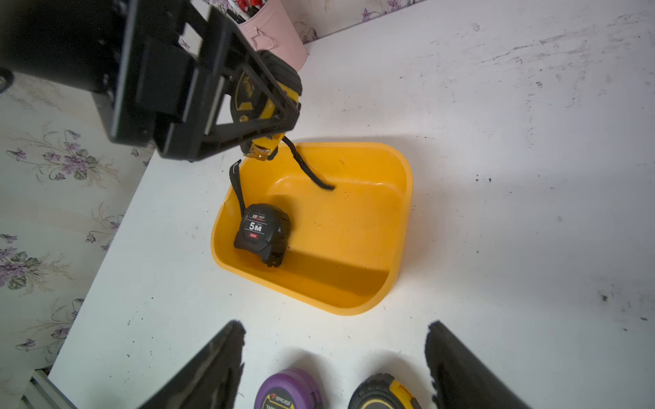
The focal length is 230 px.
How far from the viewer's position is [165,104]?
4.48 inches

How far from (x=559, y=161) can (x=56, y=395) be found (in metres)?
0.833

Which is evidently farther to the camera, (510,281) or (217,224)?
(217,224)

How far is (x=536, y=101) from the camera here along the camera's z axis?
10.02 inches

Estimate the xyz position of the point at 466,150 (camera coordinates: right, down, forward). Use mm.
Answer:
(159, -57, 267)

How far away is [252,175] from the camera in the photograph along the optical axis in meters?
0.354

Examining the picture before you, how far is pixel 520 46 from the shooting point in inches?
11.31

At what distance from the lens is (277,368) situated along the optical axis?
0.874 ft

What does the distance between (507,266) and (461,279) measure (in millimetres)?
41

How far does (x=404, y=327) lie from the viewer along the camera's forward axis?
0.749 feet

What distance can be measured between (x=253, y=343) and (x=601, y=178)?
1.306ft

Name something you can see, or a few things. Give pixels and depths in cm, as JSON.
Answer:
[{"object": "yellow storage box", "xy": [355, 229], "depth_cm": 28.7}, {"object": "black strap", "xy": [308, 170], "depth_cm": 31.8}]

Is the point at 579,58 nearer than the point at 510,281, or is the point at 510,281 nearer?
the point at 510,281

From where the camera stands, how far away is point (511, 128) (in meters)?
0.255

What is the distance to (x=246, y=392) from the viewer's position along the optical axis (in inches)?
10.69

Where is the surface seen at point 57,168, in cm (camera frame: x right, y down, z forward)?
(-60.5, -7.1, 50.9)

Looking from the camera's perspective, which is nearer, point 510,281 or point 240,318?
point 510,281

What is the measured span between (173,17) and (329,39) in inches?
17.54
